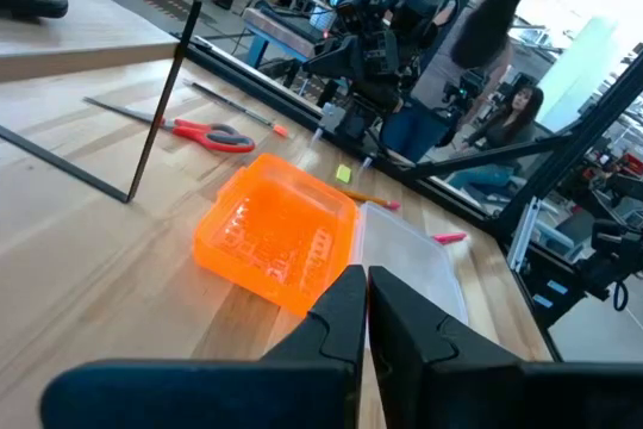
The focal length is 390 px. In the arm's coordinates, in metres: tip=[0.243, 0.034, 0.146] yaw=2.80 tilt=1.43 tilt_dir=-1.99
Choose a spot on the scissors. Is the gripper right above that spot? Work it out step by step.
Scissors: pixel (217, 136)
Spot straight below the gripper: below the image
Error right in the image ≈ -0.108 m
Error up in the image ≈ 0.394 m
Image right, in the arm's axes = (cos(yaw), sin(yaw)) = (cos(2.80), sin(2.80)) = (-0.942, 0.335)
Image up, in the arm's axes = (-sin(yaw), cos(yaw)) = (-0.335, -0.942)
Move = error right * image right + error up * image up = -0.108 * (-0.942, 0.335) + 0.394 * (-0.335, -0.942) = (-0.030, -0.407) m
New position = tip + move = (0.243, 0.034) + (-0.030, -0.407) = (0.213, -0.373) m
Length of the move = sqrt((-0.030)^2 + (-0.407)^2) = 0.408 m
Lined up (within 0.02 m)? 0.408 >= 0.02, so no
